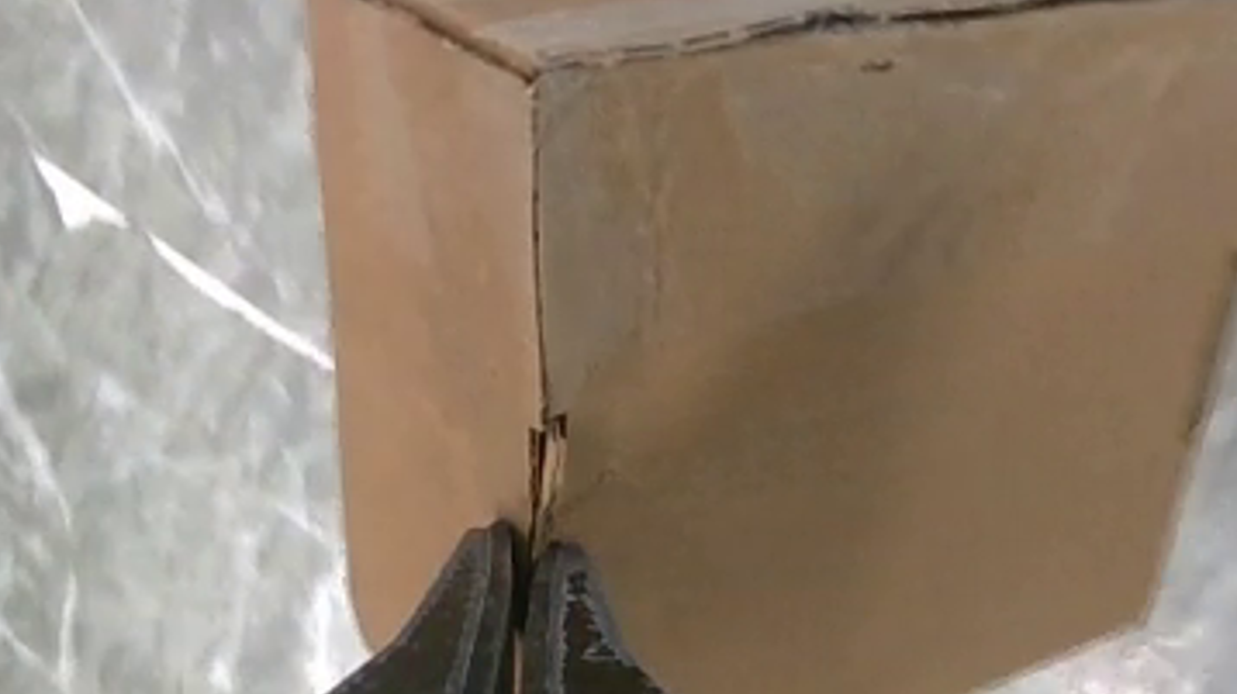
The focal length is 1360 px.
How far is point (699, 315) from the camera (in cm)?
13.8
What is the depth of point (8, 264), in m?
0.337
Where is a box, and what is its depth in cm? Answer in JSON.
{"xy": [789, 260], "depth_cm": 14.1}
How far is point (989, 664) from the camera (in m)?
0.194
